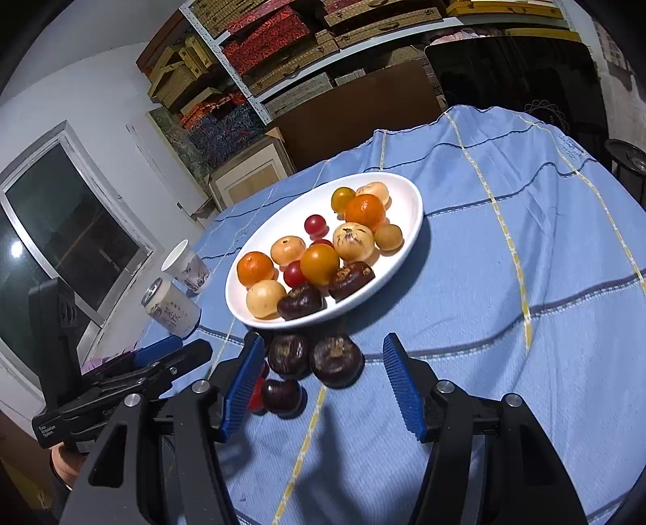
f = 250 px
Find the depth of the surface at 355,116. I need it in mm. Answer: 1037 mm, roughly.
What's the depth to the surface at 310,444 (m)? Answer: Roughly 0.154 m.
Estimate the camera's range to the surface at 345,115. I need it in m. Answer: The depth is 1.043 m.
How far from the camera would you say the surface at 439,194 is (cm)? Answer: I'd say 27.1 cm.
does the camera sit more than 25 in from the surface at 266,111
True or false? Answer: true
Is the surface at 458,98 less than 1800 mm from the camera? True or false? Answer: true
